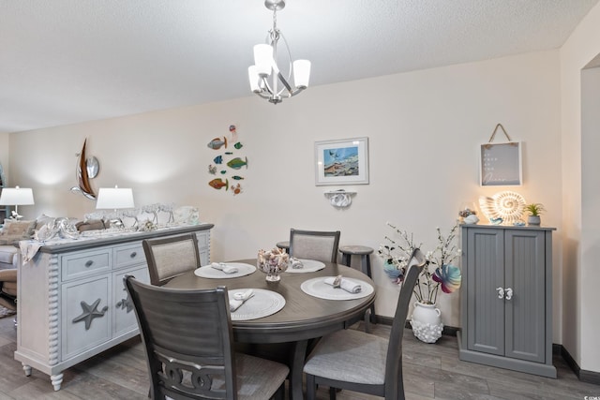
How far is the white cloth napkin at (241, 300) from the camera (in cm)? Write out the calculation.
Edges: (229, 309), (252, 289)
Real span: about 14.8 cm
Span in the image = sqrt((252 - 229)^2 + (309 - 289)^2) = 30 px
Focal length: about 310 px
Depth = focal length * real span / span in the image = 310 * 14.8 / 30 = 152.9 cm
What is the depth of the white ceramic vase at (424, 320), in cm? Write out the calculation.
Edges: (426, 304), (426, 343)
Real span: about 33.4 cm
Span in the image = 343 - 304 = 39 px
Depth = focal length * real span / span in the image = 310 * 33.4 / 39 = 265.5 cm
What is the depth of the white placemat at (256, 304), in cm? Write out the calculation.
Edges: (230, 303), (284, 298)
Real span: about 25.3 cm
Span in the image = sqrt((284 - 230)^2 + (303 - 298)^2) = 54 px
Depth = focal length * real span / span in the image = 310 * 25.3 / 54 = 145.2 cm
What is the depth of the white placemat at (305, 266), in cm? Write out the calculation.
Edges: (288, 265), (325, 267)
Real span: about 25.9 cm
Span in the image = sqrt((325 - 288)^2 + (267 - 265)^2) = 37 px
Depth = focal length * real span / span in the image = 310 * 25.9 / 37 = 217.0 cm
